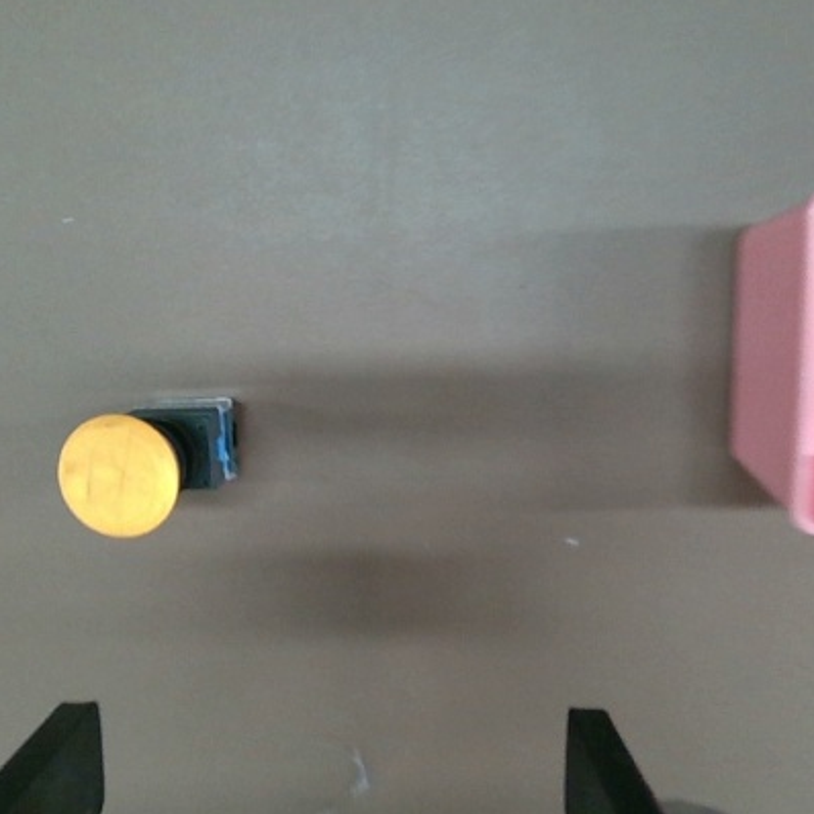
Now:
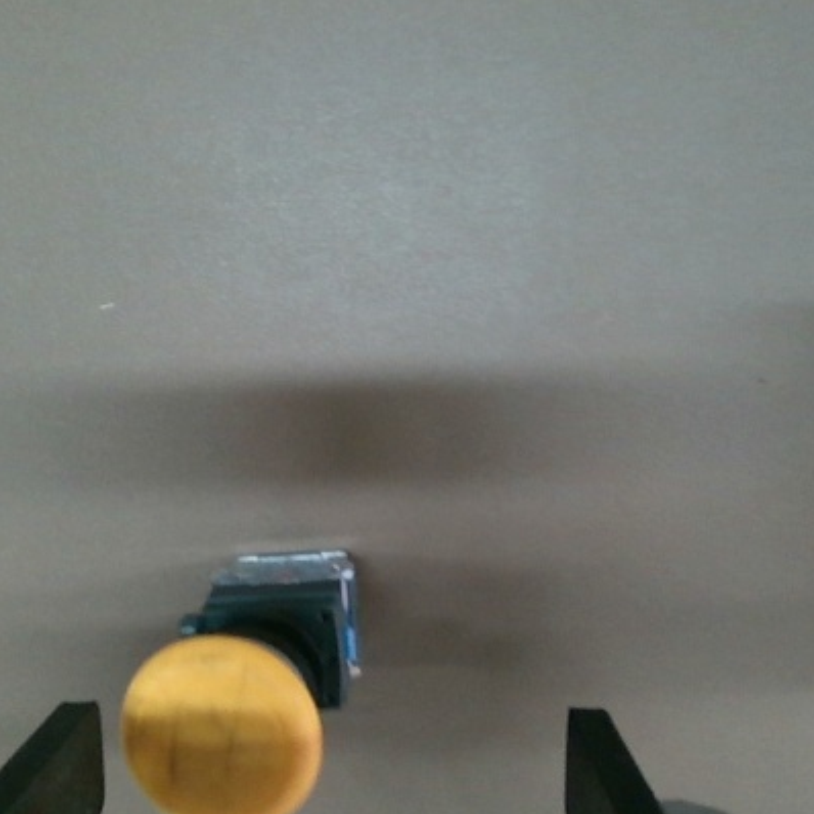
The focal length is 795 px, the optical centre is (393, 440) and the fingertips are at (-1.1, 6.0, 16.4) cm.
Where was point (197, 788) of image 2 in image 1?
[103, 504]
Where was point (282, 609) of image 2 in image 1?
[173, 418]
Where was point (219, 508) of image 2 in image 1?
[145, 364]
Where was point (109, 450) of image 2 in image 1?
[69, 322]
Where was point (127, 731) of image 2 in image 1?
[63, 469]
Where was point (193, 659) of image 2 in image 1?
[100, 425]
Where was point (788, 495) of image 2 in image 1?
[538, 368]
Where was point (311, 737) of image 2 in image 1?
[170, 475]
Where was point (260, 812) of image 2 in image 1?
[140, 520]
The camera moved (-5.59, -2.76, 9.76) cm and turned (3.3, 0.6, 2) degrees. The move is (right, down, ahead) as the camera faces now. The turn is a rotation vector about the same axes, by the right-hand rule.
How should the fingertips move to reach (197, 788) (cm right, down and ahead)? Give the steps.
In image 1: (103, 504)
Lens distortion: small
Corrected for the turn = (103, 504) rotated by (-3.3, -0.6, -2) degrees = (95, 561)
Disparity in y = 561 - 788 = -227 px
Pixels from centre = 561 - 440 = 121 px
Depth = (focal length * move down - pixels from centre * move ahead) / disparity = (795 * (-2.76) - 121 * 9.76) / (-227) = (-2194.2 - 1180.96) / (-227) = -3375.16 / (-227) = 14.9 cm
Right of the camera = (x - centre x) * depth / focal length = (197 - 393) * 14.9 / 795 = -3.7 cm
Down from the camera = (y - centre y) * depth / focal length = (788 - 440) * 14.9 / 795 = 6.5 cm
From the fingertips = (right, down, depth) - fingertips = (-3.7, 6.5, 14.9) - (-1.1, 6.0, 16.4) = (-2.6, 0.5, -1.5) cm
Is that point where the fingertips would close? maybe
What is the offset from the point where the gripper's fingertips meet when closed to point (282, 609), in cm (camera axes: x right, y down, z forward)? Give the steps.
In image 1: (173, 418)
Lens distortion: small
Corrected for the turn = (173, 418) rotated by (-3.3, -0.6, -2) degrees = (164, 472)
Disparity in y = 472 - 609 = -137 px
Pixels from centre = 472 - 440 = 32 px
Depth = (focal length * move down - pixels from centre * move ahead) / disparity = (795 * (-2.76) - 32 * 9.76) / (-137) = (-2194.2 - 312.32) / (-137) = -2506.52 / (-137) = 18.3 cm
Right of the camera = (x - centre x) * depth / focal length = (282 - 393) * 18.3 / 795 = -2.6 cm
Down from the camera = (y - centre y) * depth / focal length = (609 - 440) * 18.3 / 795 = 3.9 cm
From the fingertips = (right, down, depth) - fingertips = (-2.6, 3.9, 18.3) - (-1.1, 6.0, 16.4) = (-1.5, -2.1, 1.9) cm
Is that point where the fingertips would close? no
